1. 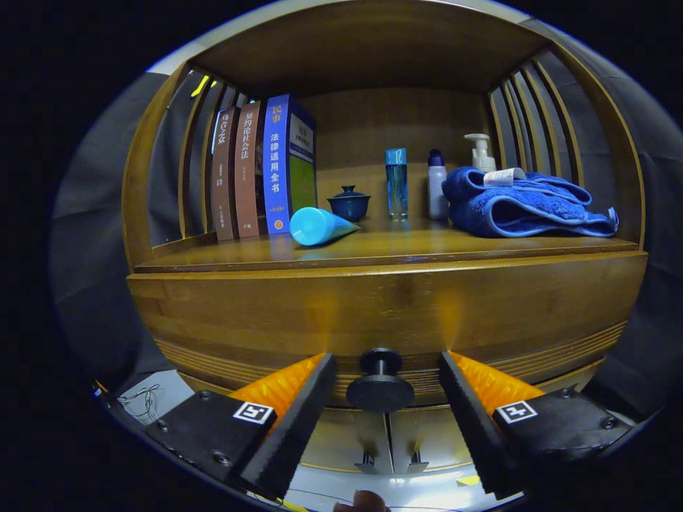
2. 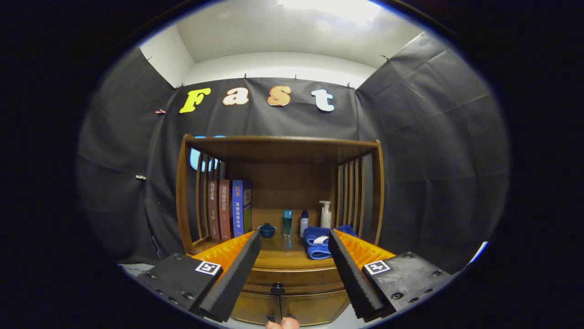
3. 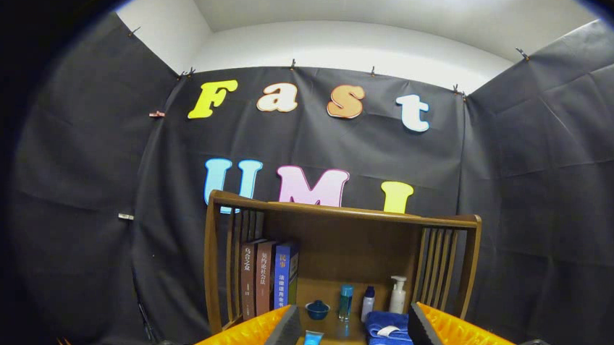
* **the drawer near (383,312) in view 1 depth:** 4.9 inches
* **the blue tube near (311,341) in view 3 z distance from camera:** 16.5 inches
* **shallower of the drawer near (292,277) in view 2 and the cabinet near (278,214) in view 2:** the drawer
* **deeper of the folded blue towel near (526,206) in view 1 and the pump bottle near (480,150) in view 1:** the pump bottle
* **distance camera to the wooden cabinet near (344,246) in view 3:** 28.4 inches
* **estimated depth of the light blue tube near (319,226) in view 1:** 6.8 inches
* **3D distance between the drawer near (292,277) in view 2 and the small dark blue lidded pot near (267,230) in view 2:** 10.6 inches
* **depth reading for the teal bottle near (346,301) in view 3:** 22.9 inches
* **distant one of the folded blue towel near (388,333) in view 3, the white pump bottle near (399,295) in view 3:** the white pump bottle
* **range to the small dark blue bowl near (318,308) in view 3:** 23.0 inches
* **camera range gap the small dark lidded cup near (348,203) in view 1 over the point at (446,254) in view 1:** 9.5 inches
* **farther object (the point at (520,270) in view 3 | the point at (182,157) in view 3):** the point at (182,157) in view 3
